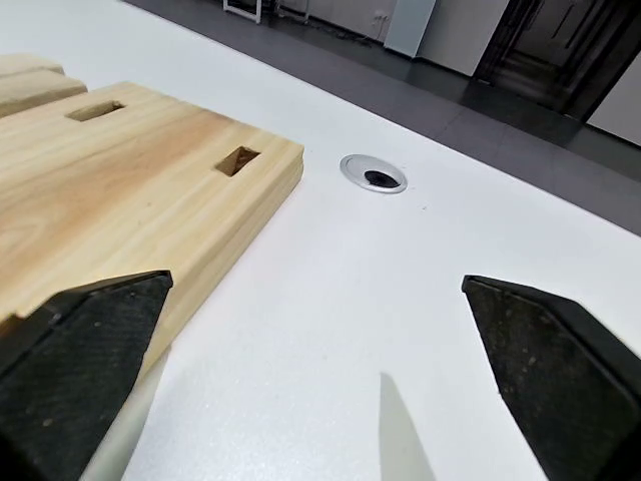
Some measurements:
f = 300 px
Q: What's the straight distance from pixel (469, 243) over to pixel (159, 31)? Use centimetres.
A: Roughly 43 centimeters in a straight line.
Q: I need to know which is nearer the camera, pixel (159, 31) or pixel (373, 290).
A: Looks like pixel (373, 290).
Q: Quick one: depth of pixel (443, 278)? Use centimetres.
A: Roughly 18 centimeters from the viewpoint.
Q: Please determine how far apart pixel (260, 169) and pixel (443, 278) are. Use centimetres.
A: About 12 centimeters.
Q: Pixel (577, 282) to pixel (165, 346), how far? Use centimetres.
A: That's roughly 26 centimeters.
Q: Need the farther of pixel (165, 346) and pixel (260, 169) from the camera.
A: Pixel (260, 169) is farther.
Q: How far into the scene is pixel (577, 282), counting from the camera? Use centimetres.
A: Its depth is about 21 centimeters.
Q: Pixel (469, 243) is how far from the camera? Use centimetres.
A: The depth is 21 centimeters.
